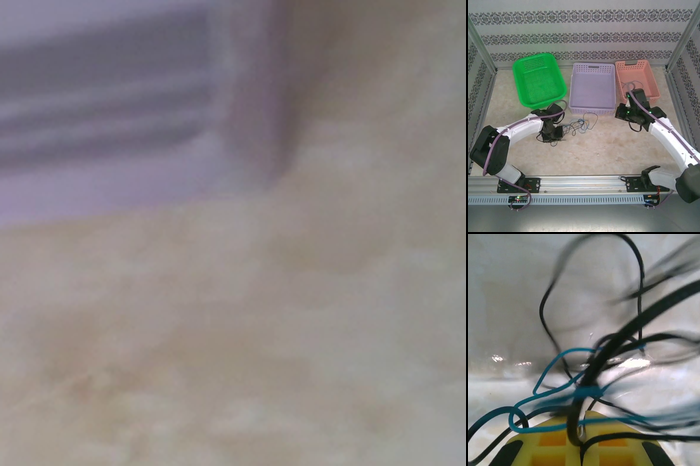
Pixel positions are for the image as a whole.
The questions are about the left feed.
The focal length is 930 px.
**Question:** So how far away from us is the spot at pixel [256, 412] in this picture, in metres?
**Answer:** ~0.252 metres

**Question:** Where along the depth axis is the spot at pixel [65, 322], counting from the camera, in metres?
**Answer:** ~0.269 metres

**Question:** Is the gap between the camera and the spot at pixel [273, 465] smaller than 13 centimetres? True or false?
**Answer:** False

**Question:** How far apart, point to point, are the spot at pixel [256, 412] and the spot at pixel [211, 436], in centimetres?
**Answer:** ~1.4 centimetres

